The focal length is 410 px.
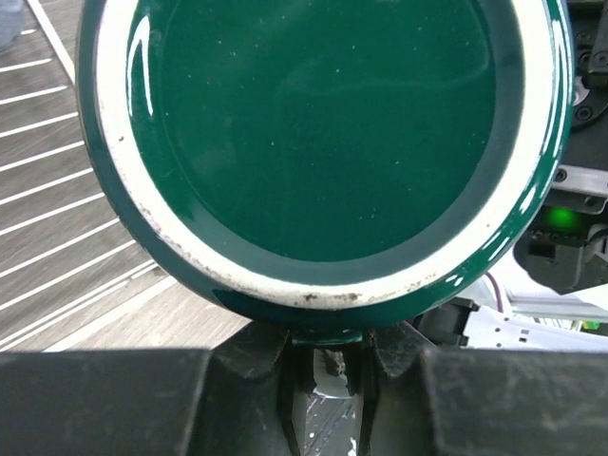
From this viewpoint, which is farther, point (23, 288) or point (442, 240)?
point (23, 288)

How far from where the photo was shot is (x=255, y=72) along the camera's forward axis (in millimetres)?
95

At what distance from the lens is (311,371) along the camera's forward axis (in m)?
0.11

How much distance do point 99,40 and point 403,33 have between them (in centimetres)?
6.4

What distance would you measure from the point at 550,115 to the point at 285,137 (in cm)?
5.5

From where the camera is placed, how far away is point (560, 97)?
74 millimetres

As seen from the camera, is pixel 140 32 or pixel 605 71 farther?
pixel 605 71

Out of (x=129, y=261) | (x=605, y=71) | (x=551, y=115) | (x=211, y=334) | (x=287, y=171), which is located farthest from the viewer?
(x=211, y=334)

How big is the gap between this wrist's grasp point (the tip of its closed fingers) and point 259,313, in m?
0.06

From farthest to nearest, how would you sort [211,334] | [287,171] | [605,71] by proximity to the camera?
[211,334] > [605,71] > [287,171]

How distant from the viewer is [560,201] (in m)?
0.17

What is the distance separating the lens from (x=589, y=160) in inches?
6.15

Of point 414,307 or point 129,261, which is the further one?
point 129,261

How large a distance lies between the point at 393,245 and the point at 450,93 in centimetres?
3.5

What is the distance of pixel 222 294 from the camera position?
8.9cm

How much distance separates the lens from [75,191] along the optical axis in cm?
39.9

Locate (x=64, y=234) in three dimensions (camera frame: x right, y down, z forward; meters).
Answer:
(-0.218, 0.006, 0.391)

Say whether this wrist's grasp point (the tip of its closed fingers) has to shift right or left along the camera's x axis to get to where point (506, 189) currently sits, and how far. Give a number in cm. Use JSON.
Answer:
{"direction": "right", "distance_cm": 2.9}

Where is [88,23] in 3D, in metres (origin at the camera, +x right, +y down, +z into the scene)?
(-0.045, -0.043, 0.090)

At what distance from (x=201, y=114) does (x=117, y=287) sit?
361mm

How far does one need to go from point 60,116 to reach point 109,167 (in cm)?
36.7

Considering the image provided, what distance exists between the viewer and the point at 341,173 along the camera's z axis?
0.09 m

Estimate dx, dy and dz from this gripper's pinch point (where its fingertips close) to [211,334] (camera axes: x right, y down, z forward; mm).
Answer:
(-111, 99, 312)

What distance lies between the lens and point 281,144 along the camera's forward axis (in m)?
0.10

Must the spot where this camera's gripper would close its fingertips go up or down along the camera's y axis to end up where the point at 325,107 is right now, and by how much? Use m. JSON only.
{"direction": "up", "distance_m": 0.046}

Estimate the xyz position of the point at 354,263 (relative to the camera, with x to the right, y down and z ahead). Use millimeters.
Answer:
(11, 8, 89)

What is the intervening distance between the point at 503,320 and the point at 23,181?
51.3 centimetres
